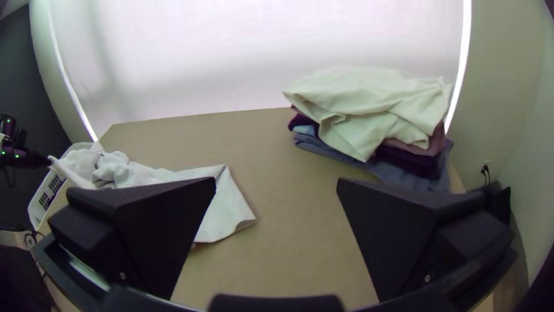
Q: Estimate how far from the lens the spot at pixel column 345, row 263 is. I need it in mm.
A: 211mm or so.
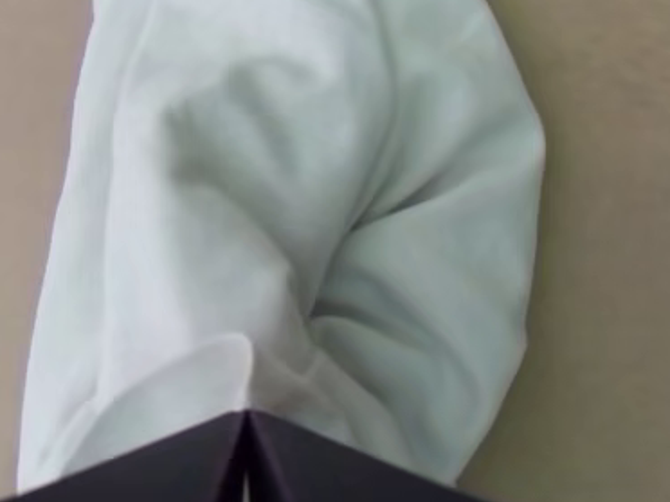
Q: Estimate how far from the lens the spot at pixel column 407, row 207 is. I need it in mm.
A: 190mm or so.
